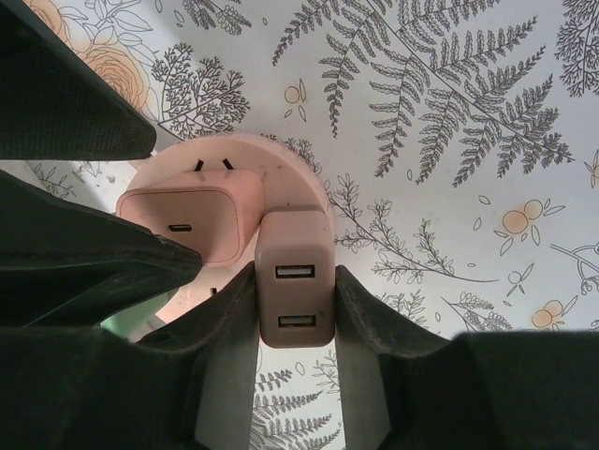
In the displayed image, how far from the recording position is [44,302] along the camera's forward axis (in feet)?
0.267

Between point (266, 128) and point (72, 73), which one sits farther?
point (266, 128)

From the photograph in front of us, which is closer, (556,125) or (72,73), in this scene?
(72,73)

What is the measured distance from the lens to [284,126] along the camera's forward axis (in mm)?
177

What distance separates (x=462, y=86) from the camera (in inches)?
6.54

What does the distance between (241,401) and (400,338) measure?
46 millimetres

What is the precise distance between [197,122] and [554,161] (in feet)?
0.565

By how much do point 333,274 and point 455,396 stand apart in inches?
3.27

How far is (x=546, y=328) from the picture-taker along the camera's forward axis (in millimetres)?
197

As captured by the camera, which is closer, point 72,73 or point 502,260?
point 72,73

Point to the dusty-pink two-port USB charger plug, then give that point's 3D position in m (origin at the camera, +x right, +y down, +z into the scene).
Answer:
(292, 244), at (-0.003, 0.006, 0.115)

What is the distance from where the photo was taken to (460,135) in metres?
0.172

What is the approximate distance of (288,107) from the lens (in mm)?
175

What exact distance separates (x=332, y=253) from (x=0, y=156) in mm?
110

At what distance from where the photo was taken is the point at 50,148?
12.1 centimetres

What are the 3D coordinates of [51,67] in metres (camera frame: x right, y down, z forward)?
(-0.069, -0.043, 0.101)

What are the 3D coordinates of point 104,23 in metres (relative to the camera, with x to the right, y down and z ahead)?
(-0.092, -0.093, 0.170)

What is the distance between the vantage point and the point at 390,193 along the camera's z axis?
0.183 m
